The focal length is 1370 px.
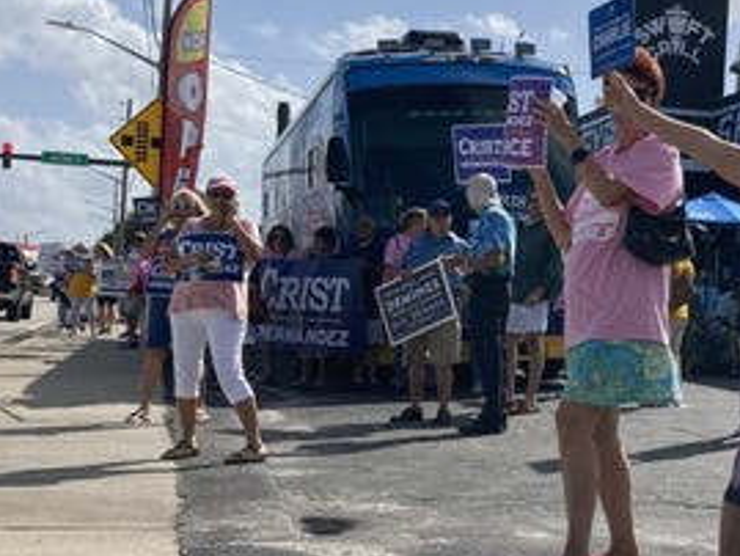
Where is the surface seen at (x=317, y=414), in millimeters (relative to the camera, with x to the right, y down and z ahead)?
(-410, 1100, 11182)

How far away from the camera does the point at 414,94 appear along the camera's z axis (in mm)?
14708

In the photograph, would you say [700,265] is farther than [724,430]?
Yes

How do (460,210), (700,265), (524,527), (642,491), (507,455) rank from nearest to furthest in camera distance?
(524,527)
(642,491)
(507,455)
(460,210)
(700,265)

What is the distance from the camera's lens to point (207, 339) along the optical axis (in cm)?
840

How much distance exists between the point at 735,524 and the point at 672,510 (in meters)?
2.33

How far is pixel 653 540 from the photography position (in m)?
5.65

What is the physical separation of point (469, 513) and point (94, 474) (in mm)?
2302

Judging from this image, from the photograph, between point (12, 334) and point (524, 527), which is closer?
point (524, 527)

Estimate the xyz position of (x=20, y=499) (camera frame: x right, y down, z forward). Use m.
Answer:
(-1.62, 1.04, 6.68)

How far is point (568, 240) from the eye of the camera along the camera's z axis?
16.0 ft

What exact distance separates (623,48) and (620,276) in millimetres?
3890

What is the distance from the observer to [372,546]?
5.52m

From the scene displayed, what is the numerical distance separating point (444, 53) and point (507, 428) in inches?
247

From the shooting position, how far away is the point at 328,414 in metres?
11.2

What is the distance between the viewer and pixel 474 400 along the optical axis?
13158 millimetres

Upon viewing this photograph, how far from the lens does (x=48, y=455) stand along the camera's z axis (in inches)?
331

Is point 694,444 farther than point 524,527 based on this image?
Yes

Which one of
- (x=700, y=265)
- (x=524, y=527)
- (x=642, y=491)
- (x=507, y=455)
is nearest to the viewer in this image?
(x=524, y=527)

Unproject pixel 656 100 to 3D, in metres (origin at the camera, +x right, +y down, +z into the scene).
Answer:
(0.98, -0.61, 4.66)

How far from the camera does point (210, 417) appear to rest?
35.5 ft

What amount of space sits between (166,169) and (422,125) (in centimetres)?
877

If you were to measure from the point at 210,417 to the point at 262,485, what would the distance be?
12.2 ft
